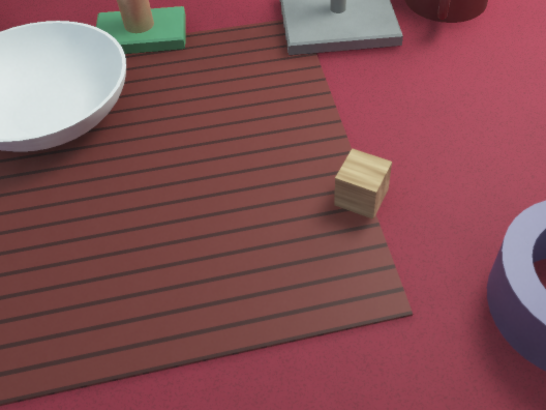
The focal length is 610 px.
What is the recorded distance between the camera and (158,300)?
0.44 m

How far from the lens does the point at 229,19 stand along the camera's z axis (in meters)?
0.64

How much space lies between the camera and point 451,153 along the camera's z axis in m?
0.51

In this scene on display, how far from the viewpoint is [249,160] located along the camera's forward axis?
51.3 centimetres

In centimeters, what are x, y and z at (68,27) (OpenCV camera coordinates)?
(-19.0, -16.6, 57.5)

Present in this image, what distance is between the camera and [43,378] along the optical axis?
0.41 m

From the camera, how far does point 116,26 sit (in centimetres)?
61.5

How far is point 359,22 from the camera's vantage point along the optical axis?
600 mm

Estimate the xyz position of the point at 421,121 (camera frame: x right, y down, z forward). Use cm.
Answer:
(13.3, -7.5, 53.4)

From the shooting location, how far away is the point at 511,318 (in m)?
0.39

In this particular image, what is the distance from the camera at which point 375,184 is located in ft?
1.46
